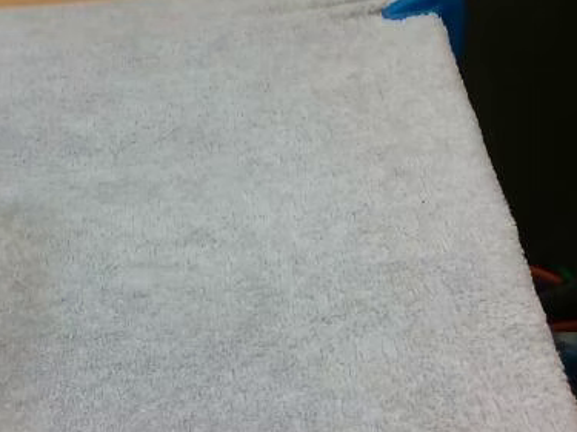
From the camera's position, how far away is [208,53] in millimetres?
630

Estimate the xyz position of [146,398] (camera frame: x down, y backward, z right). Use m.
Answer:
(0.083, -0.418, -0.064)

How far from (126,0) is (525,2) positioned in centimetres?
55.3

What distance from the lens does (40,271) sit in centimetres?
47.1

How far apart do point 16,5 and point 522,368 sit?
45.5 cm

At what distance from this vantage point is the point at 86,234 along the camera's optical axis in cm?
49.5

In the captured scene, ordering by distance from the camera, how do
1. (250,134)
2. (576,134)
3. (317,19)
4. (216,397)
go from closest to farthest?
(216,397) → (250,134) → (317,19) → (576,134)

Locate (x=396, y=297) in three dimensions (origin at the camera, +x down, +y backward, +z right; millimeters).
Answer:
(41, -472, 54)

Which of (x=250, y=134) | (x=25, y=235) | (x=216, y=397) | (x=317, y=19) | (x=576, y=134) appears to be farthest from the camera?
(x=576, y=134)

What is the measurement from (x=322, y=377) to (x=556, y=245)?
38.15 inches

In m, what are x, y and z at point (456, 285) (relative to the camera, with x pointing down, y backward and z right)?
(0.035, -0.476, 0.084)

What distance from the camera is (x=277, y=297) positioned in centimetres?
47.0

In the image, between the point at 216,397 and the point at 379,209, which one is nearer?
the point at 216,397

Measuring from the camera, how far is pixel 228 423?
40.7 cm

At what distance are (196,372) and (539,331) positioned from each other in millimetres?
160

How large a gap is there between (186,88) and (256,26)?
84 mm

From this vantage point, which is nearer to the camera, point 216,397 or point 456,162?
point 216,397

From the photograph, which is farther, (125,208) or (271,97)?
(271,97)

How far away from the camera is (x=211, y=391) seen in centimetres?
42.3

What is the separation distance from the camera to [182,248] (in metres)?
0.49

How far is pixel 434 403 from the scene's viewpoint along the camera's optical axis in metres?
0.41

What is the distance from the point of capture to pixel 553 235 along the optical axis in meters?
1.32

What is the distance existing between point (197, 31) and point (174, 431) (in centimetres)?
33.2
